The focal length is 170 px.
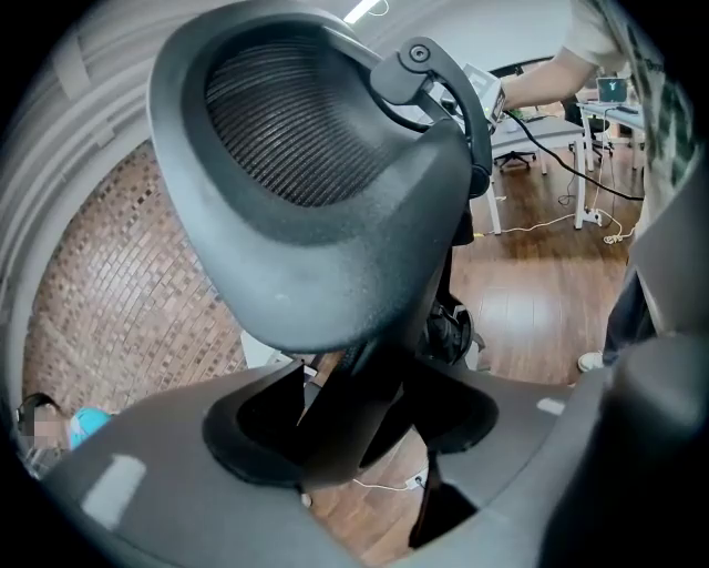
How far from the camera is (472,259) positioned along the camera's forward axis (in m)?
1.249

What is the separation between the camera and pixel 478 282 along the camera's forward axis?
109.7cm

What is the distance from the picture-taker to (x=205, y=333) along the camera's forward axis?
93.5 centimetres

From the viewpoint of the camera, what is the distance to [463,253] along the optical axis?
134.1 cm

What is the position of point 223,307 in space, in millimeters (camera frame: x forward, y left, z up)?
(1025, 951, -186)

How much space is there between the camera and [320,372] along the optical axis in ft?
5.077

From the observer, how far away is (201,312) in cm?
92.1

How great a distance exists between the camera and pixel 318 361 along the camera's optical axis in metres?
1.553

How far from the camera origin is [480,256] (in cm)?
120.8

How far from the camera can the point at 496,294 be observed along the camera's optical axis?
94.9 centimetres
